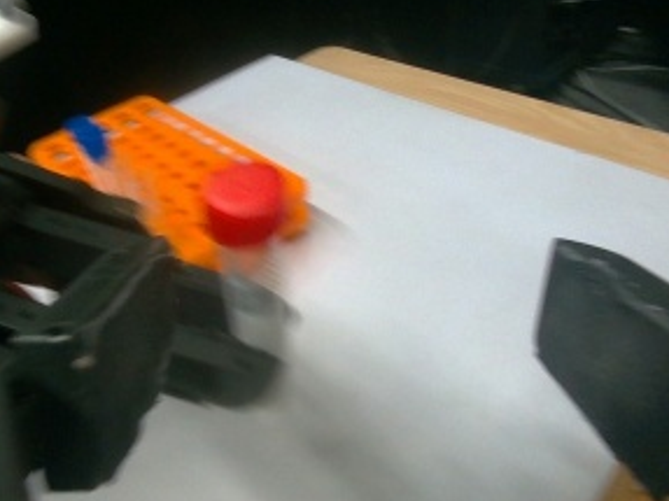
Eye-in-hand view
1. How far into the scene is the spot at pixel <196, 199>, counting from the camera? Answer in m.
Around 0.352 metres.
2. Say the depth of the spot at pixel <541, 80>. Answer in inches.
Roughly 63.3 inches from the viewpoint.
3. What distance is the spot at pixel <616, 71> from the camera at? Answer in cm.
180.6 centimetres.
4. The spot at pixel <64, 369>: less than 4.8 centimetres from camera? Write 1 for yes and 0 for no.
0
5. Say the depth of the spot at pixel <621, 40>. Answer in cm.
Around 192.4 centimetres.
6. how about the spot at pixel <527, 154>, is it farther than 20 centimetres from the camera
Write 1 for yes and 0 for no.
1
